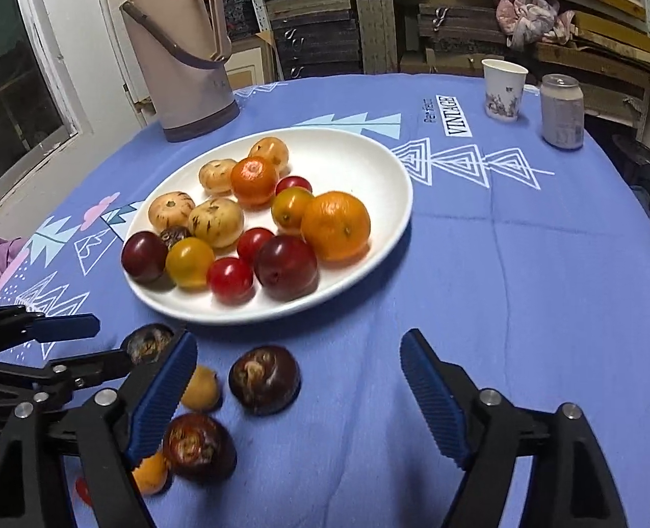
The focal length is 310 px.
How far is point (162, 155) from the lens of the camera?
0.467m

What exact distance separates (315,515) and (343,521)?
1.5 centimetres

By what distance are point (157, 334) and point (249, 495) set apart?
4.79 inches

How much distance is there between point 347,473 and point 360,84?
61.6 cm

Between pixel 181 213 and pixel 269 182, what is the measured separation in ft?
0.282

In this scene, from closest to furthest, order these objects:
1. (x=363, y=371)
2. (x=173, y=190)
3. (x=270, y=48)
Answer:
(x=363, y=371), (x=173, y=190), (x=270, y=48)

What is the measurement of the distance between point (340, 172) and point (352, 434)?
24.1 cm

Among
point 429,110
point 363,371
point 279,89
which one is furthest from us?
point 279,89

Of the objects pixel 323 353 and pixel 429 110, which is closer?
pixel 323 353

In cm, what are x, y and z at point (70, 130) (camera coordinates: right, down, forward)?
(-120.0, -63.2, 101.8)

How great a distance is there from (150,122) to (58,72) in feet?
2.033

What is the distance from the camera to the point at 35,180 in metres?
0.860

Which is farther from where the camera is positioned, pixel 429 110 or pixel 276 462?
pixel 429 110

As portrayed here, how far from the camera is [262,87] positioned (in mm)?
601

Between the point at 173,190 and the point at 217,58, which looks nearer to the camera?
the point at 173,190

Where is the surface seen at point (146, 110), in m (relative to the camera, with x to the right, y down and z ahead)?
(-0.942, -0.820, 1.327)

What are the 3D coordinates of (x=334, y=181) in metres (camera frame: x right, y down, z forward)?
(0.010, -0.081, 0.300)

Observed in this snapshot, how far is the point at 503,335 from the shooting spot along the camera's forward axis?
17.2 centimetres

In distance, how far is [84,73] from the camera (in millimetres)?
919

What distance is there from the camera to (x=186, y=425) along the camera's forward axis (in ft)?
0.463

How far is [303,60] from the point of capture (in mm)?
1236

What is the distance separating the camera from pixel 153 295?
20.4cm

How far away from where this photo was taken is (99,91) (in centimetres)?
103.4
